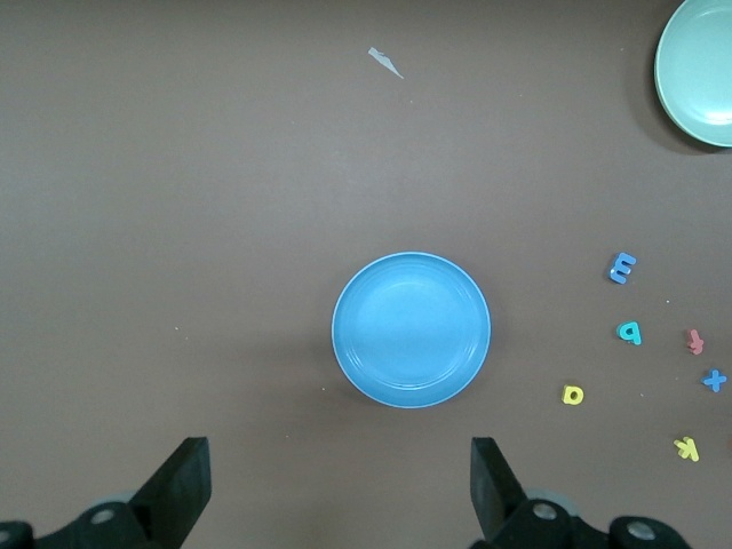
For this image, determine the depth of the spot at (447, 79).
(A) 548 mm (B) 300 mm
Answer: A
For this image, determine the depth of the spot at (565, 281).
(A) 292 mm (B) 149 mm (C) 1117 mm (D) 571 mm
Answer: D
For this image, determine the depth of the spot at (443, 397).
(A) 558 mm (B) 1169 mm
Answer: A
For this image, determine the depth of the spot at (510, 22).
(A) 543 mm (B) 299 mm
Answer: A
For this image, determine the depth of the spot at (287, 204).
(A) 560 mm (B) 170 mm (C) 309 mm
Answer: A
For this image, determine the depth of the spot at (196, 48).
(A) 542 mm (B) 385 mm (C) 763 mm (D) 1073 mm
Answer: A
